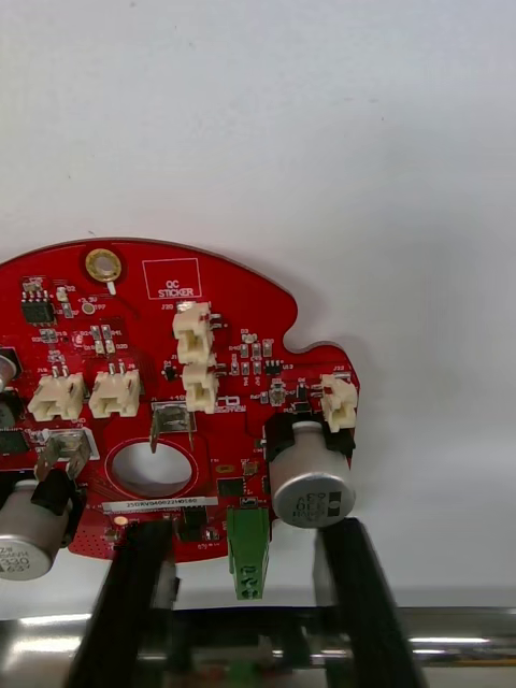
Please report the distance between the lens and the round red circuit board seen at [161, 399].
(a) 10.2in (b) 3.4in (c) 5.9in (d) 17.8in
(b)
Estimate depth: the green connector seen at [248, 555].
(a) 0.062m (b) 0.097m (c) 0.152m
(b)
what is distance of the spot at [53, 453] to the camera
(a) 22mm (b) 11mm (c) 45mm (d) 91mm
(d)
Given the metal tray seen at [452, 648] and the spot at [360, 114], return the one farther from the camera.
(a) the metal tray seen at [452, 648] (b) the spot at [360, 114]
(a)
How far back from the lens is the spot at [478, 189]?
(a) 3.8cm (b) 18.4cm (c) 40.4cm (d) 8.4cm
(d)
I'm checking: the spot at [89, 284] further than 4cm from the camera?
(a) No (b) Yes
(b)
